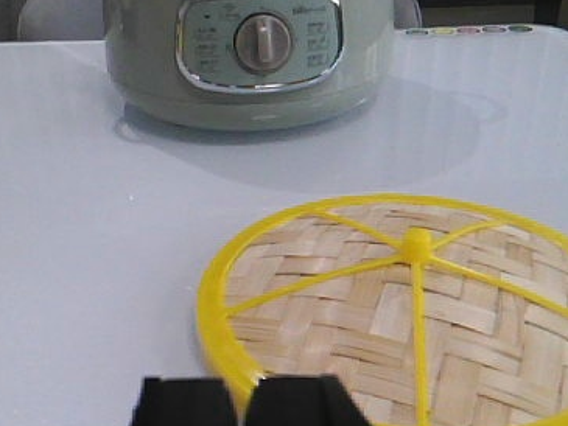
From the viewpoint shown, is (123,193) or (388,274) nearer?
(388,274)

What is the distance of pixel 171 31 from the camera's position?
55.9cm

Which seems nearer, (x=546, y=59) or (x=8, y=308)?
(x=8, y=308)

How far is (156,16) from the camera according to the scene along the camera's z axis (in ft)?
1.843

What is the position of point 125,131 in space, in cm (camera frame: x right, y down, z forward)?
(-13.3, -6.8, 63.5)

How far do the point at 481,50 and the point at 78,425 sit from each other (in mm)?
623

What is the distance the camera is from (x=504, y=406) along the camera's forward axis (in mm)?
321

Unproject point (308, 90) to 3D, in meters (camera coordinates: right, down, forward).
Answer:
(0.018, -0.092, 0.579)

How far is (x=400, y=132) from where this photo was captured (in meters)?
0.630

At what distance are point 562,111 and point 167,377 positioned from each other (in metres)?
0.450

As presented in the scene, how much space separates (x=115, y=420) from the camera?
0.342 meters

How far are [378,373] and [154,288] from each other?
0.510ft

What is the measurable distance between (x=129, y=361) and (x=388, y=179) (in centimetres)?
25.4

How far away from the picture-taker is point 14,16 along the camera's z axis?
141.2 centimetres

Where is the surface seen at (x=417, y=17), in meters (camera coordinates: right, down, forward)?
(0.159, -0.233, 0.939)

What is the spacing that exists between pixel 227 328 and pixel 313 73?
0.262 metres

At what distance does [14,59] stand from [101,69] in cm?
10.6

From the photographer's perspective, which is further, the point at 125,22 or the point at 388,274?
the point at 125,22

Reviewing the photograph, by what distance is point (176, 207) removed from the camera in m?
0.519

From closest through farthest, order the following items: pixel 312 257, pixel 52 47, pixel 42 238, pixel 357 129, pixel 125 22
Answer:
pixel 312 257 → pixel 42 238 → pixel 125 22 → pixel 357 129 → pixel 52 47

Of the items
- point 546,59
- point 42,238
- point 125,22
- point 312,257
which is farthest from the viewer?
point 546,59

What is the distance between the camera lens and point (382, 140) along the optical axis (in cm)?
61.7

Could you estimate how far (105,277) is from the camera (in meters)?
0.444
